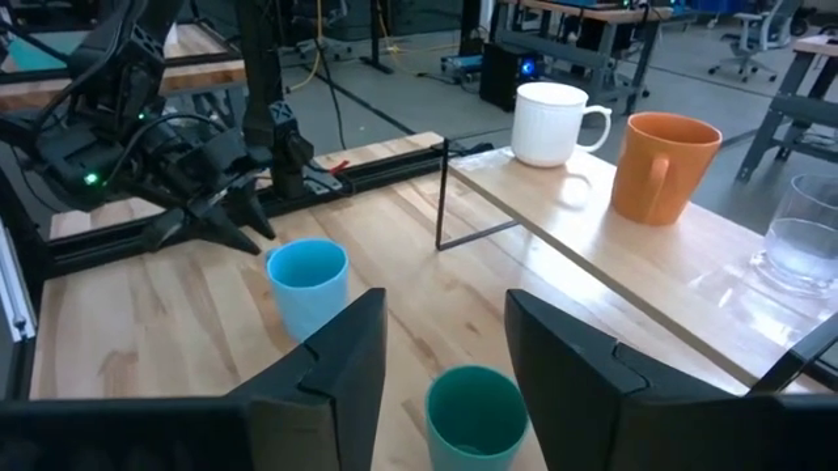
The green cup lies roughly 28 cm from the fingertips.
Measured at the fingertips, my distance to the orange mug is 37 cm.
